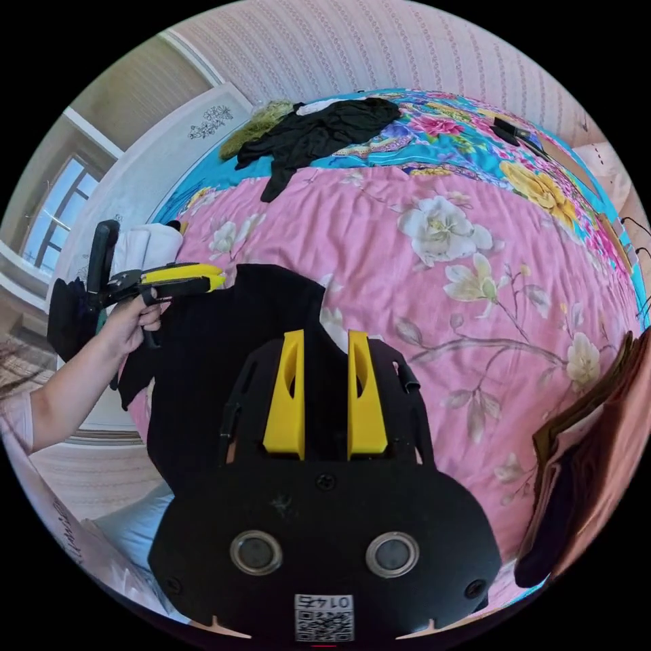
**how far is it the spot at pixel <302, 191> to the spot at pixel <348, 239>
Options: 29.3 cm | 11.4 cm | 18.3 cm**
18.3 cm

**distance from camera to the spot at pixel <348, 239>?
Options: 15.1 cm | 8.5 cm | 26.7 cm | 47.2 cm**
26.7 cm

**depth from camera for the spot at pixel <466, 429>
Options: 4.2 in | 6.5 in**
6.5 in

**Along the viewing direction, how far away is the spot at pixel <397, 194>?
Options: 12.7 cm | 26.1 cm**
26.1 cm

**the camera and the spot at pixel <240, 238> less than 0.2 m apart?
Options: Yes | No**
No

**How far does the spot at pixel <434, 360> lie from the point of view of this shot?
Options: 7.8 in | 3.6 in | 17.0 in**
7.8 in

